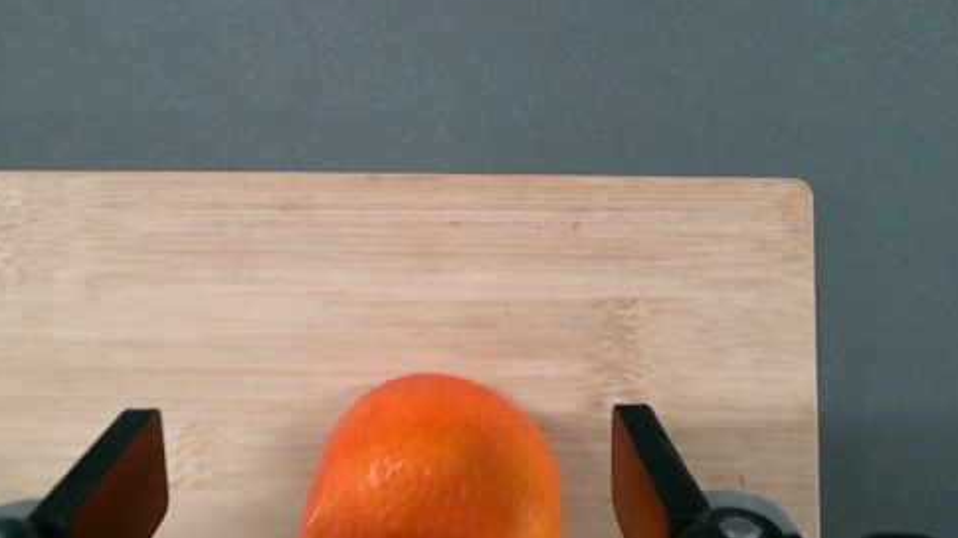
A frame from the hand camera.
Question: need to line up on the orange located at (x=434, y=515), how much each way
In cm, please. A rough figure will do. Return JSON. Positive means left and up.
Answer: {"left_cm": -1, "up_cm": -1}

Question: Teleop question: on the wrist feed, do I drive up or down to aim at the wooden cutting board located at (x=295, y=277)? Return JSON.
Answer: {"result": "up"}

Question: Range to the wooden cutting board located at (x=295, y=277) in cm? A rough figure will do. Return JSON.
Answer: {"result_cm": 23}

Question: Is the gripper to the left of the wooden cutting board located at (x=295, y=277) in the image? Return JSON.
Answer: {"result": false}

